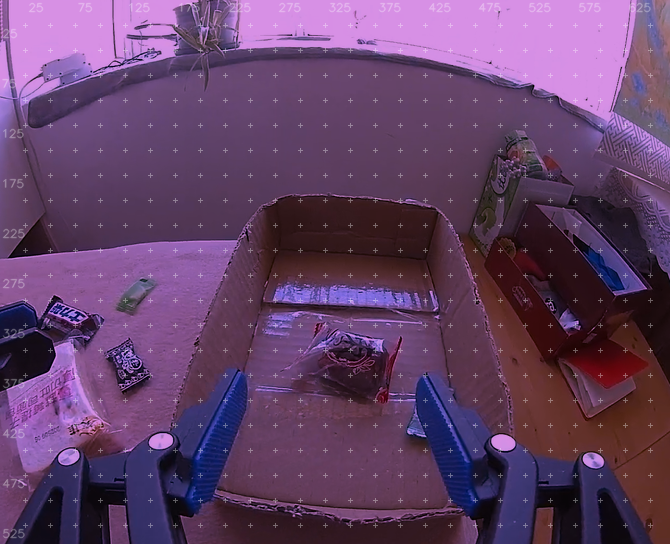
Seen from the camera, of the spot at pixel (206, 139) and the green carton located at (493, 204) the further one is the green carton located at (493, 204).
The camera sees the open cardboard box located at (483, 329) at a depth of 19.7 centimetres.
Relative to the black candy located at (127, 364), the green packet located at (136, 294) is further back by 6.2 centimetres.
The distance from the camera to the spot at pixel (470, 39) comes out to 112.3 centimetres.
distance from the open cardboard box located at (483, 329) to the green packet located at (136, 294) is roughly 29.9 centimetres
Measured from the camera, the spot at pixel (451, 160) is 72.0 centimetres away.
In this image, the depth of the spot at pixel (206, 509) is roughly 15.4 centimetres.
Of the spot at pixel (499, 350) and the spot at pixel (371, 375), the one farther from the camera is the spot at pixel (499, 350).
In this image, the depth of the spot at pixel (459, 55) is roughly 117.6 centimetres.
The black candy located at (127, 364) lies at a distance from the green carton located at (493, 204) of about 79.0 centimetres.
